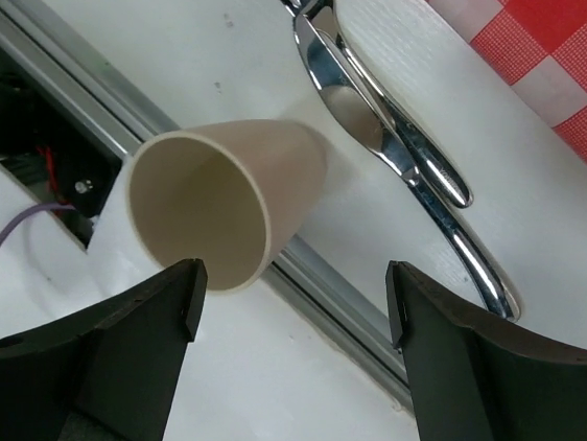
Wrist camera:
Of the cup at (222,204) and the spot at pixel (208,377), the camera is closer to the cup at (222,204).
The Euclidean distance from the cup at (222,204) to the spot at pixel (208,377) measures 21.4 centimetres.
The spot at pixel (453,403) is at a depth of 8.5 centimetres.
Measured in 3D, the distance from the spot at pixel (368,340) to the spot at pixel (453,403) is 22.2 centimetres.
The spot at pixel (368,340) appears at a camera distance of 30.1 centimetres.
Relative to the camera, the spot at pixel (48,394) sits at a depth of 6.8 centimetres.
